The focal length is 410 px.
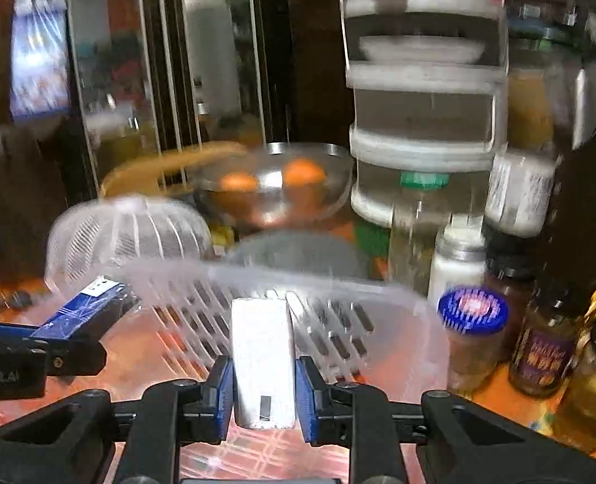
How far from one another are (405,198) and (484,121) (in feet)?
0.500

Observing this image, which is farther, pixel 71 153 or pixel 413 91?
pixel 71 153

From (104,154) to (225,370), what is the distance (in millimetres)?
1109

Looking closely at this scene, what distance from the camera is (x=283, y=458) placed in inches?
11.08

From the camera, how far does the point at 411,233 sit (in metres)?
0.475

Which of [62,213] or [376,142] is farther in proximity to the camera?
[62,213]

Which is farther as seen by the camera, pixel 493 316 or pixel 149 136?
pixel 149 136

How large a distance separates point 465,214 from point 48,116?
0.943 m

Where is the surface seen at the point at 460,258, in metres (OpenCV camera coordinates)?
(0.163, 0.015, 0.392)

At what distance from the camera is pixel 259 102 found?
1194mm

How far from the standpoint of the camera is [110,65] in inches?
38.16

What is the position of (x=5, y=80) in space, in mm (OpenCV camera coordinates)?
(-744, -438, 819)

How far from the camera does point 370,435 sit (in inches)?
2.87

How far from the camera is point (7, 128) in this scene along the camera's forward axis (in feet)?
1.725

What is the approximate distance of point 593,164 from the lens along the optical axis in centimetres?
32.1

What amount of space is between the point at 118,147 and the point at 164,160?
27.7cm

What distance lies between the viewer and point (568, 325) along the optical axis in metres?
0.287

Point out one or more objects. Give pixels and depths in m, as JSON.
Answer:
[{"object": "white tissue pack", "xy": [262, 367], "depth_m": 0.120}, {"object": "blue box", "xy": [90, 306], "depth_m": 0.207}, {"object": "basket", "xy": [380, 318], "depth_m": 0.275}]
